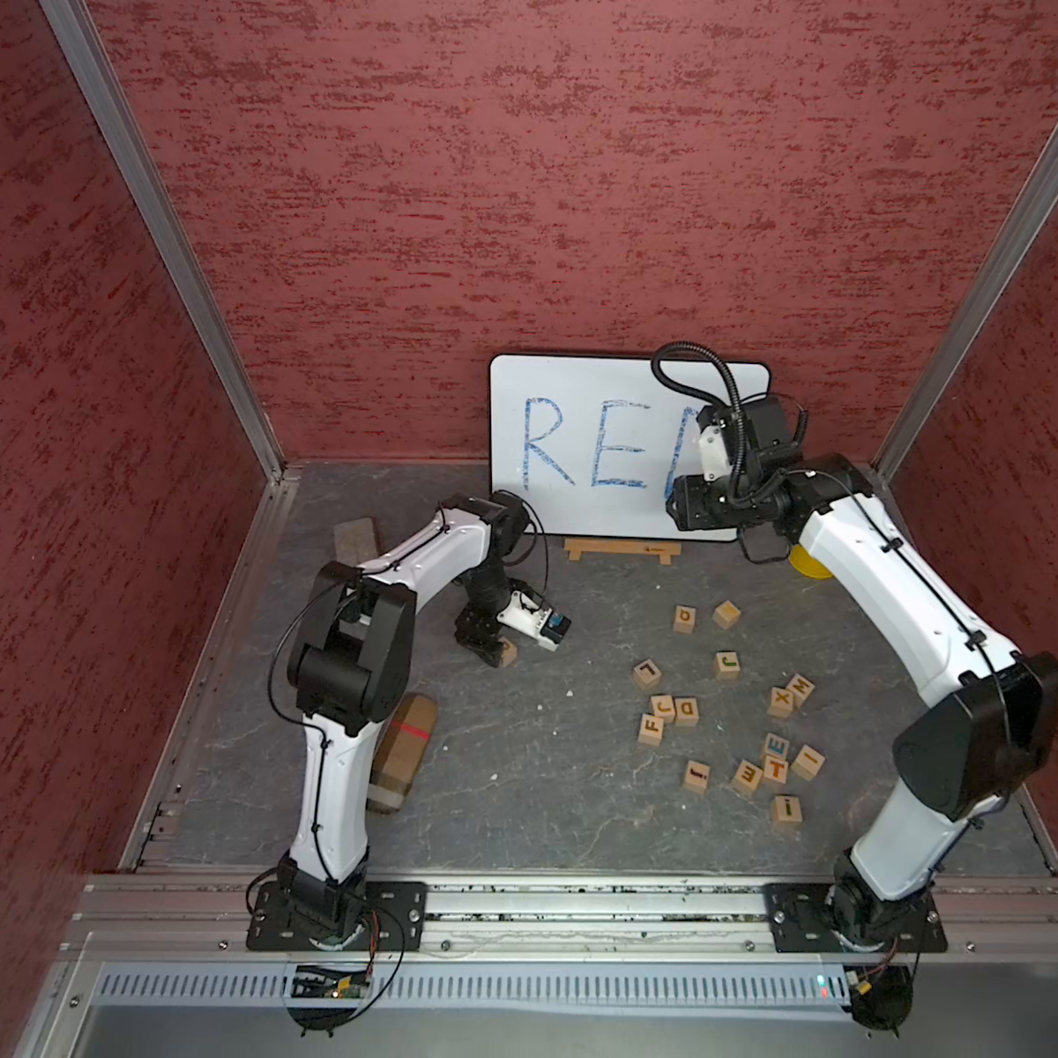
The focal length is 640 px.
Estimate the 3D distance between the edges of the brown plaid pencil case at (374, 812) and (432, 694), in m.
0.165
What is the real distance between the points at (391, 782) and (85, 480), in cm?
52.8
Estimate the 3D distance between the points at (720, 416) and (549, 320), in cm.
45.0
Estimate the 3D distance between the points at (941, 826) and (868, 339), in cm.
79.2
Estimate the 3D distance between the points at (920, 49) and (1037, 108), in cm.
18.9
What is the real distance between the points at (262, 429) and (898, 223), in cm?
109.8
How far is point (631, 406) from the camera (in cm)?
96.1
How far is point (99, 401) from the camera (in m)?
0.793
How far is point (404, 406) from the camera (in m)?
1.167
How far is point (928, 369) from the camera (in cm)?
107.9
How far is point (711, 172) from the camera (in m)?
0.848
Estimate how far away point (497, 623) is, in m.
0.858
